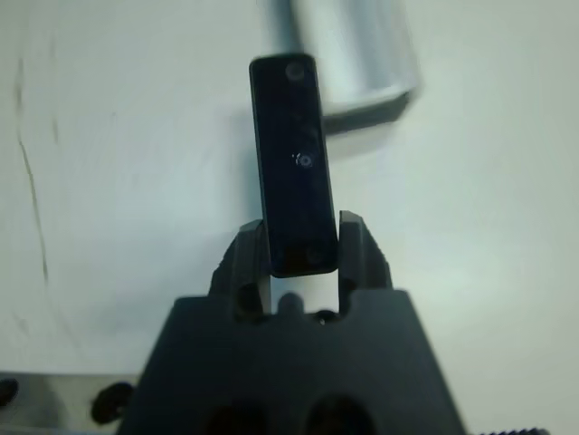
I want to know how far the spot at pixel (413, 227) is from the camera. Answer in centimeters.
Approx. 14.4 cm.
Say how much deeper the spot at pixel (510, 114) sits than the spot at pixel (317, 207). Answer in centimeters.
Approx. 4.7 cm.
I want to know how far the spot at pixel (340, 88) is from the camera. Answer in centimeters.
Approx. 13.4 cm.
